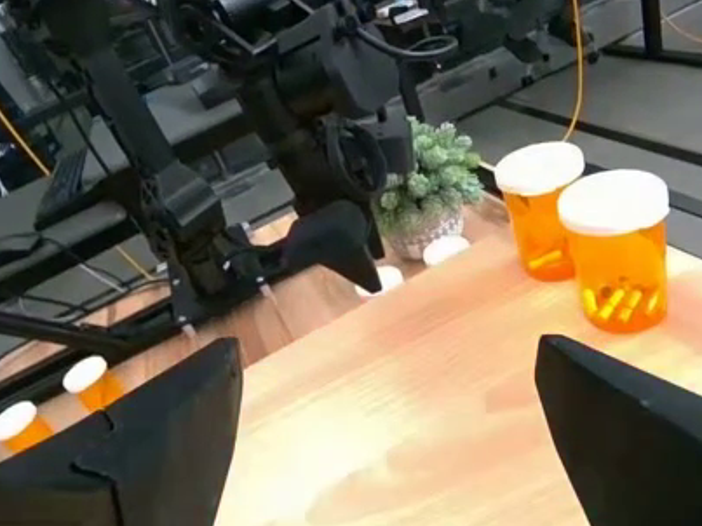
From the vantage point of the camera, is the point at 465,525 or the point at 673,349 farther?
the point at 673,349

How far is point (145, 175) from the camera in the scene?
0.620 metres

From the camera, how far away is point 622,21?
135.25 inches

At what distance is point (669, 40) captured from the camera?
3.080 m

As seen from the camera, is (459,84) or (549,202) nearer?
(549,202)

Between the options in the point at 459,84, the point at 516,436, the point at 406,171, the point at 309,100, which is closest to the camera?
the point at 516,436

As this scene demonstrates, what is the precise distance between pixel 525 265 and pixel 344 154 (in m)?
0.191

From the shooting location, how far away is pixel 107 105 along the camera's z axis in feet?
1.889

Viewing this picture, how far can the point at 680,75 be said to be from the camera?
108.87 inches

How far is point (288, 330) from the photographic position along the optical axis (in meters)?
0.631

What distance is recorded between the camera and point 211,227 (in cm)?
68.5

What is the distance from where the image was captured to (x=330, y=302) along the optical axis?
64.9 centimetres

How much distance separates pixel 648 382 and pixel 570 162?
0.231 meters

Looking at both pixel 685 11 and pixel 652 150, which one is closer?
pixel 652 150

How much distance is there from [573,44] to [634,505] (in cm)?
368.8

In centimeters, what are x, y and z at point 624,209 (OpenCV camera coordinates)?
(11.7, -2.3, 24.3)

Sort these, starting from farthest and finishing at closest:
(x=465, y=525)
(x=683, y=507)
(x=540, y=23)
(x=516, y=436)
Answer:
(x=540, y=23) > (x=516, y=436) > (x=465, y=525) > (x=683, y=507)

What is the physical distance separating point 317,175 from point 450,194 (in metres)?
0.177

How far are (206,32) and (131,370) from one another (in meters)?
0.419

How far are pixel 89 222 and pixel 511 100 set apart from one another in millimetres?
2763

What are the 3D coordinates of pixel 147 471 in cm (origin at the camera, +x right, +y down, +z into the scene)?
(-2.4, 2.4, 6.5)

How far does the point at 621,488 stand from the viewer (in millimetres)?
80

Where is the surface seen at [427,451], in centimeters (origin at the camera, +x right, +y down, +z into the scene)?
(3.5, 8.6, 25.7)
